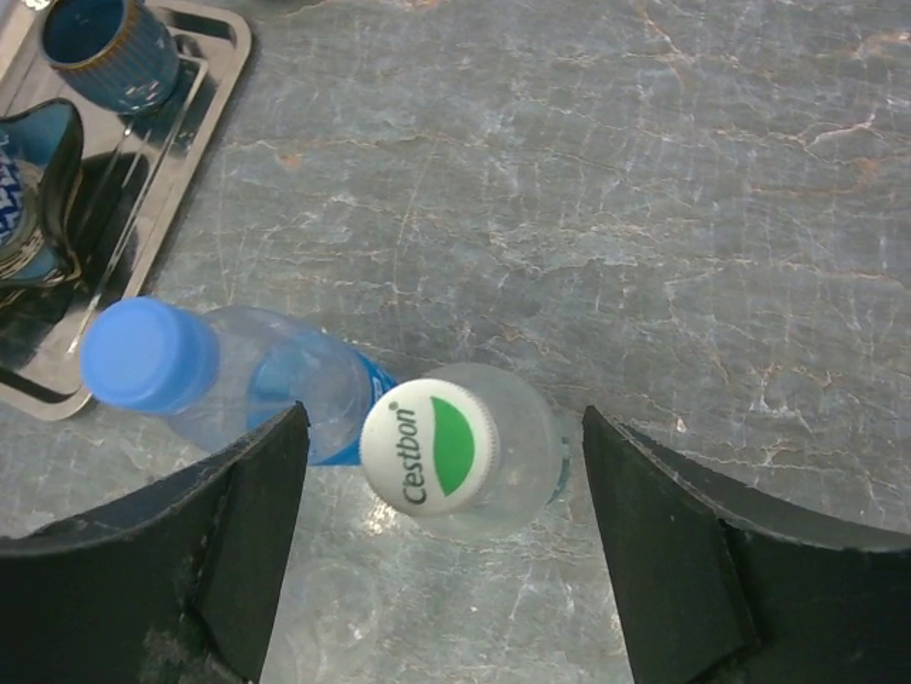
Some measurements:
Sweeping a vertical line from the image's left edge toward its right, would it reach the white-and-green cap near (429, 438) before the blue cap near (147, 355)?
no
Starting at the blue cap near (147, 355) in the picture, which direction, right or left, leads horizontally to the white-and-green cap near (429, 438)?
right
